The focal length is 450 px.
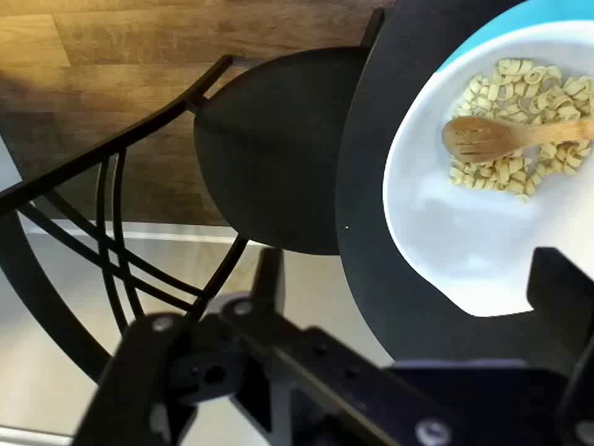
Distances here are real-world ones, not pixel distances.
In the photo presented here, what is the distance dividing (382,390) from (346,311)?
1280 mm

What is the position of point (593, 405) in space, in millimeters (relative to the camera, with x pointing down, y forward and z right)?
(30, 71, 48)

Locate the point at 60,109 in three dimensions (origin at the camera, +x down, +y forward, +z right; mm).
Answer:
(-385, 1601, -804)

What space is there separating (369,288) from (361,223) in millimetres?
127

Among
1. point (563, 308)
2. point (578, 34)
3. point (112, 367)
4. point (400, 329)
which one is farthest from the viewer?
point (400, 329)

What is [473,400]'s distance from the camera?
0.084m

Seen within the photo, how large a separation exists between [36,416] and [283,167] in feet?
2.833

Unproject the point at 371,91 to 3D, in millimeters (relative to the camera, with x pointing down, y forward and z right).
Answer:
(-159, 547, 91)

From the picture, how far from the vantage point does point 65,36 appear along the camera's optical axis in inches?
56.49

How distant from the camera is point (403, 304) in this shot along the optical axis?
28.69 inches

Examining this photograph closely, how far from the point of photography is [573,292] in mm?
128

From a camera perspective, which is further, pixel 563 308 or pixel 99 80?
pixel 99 80

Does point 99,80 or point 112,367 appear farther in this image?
point 99,80

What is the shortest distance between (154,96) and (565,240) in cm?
130.9

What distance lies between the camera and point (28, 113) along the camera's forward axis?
64.64 inches

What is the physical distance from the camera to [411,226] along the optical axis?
490mm

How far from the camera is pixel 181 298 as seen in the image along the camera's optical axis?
110.1cm

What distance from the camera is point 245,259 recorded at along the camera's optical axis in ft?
5.108

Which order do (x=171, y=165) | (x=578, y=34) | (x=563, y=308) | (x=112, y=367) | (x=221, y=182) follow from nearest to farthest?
(x=112, y=367), (x=563, y=308), (x=578, y=34), (x=221, y=182), (x=171, y=165)

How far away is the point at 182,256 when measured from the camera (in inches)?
64.67

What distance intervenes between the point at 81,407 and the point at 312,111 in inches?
35.70

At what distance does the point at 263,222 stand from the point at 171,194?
2.450ft

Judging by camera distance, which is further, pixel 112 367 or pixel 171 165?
pixel 171 165
